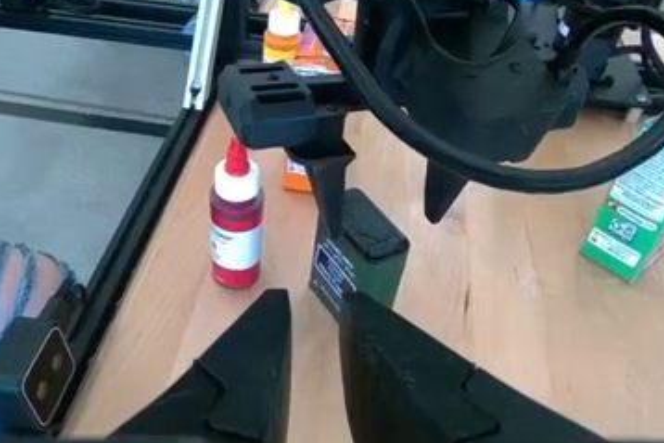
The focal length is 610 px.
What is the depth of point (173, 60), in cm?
229.9
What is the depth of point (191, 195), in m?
0.499
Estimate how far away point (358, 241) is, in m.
0.349
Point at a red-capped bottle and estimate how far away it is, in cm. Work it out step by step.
Location: (236, 219)
Opposite edges: (210, 213), (262, 213)
Span in pixels = 262 - 210 = 52 px
Physical span ≈ 3.3 cm
Depth = focal length × physical span / span in pixels = 610 × 3.3 / 52 = 38.7 cm
